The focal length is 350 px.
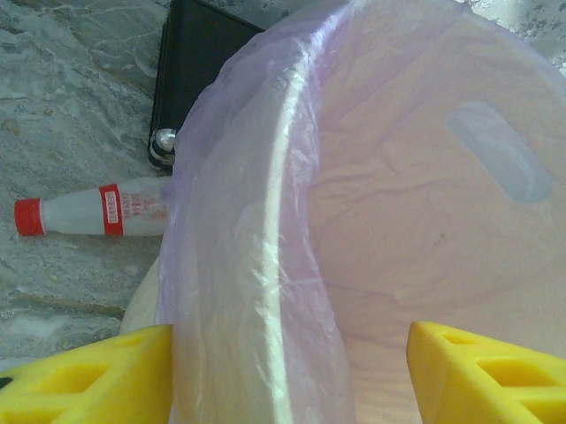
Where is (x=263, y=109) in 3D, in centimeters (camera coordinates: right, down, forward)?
(-0.5, -2.3, 7.6)

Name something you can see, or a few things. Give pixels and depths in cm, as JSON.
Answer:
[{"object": "liner", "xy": [221, 221], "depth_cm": 6.8}]

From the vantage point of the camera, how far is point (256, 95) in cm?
8.0

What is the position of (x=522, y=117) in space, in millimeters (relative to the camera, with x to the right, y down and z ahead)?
(139, -56, 203)

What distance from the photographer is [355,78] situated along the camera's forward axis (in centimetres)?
16.9

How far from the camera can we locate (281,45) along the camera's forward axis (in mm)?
88

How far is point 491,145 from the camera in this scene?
0.737ft

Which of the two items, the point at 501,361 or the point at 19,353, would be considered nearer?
the point at 501,361

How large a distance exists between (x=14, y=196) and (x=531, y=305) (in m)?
0.414

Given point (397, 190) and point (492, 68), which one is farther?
point (397, 190)

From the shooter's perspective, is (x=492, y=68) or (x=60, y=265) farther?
(x=60, y=265)

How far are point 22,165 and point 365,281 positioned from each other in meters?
0.329

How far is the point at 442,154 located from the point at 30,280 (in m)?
0.333

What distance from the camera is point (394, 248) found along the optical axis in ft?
0.999

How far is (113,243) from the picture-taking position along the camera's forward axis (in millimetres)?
322

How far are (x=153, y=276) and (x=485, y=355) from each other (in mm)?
309

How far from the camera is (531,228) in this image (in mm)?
237

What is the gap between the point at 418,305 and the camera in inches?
12.08
